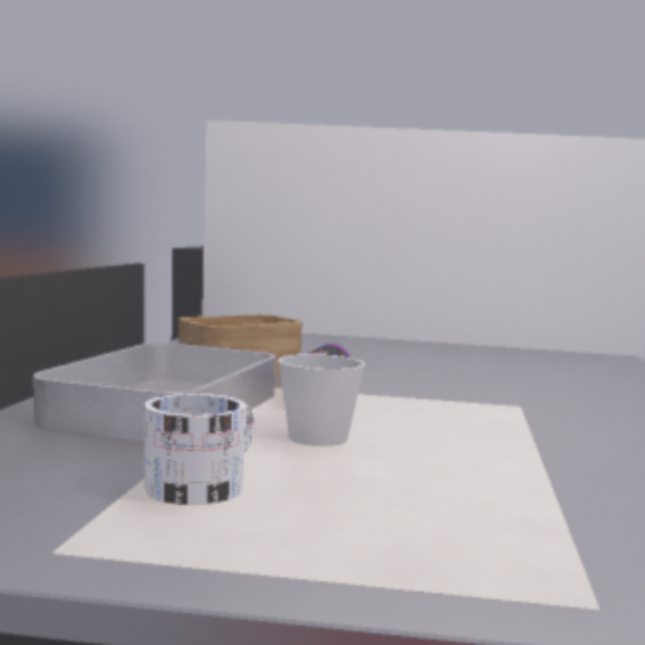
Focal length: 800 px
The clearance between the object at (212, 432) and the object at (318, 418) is 3.5 inches.
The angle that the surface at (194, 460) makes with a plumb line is 0°.
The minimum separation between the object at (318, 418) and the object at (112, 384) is 2.7 inches.
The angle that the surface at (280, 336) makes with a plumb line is 0°.
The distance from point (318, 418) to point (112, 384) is 12.8 inches.
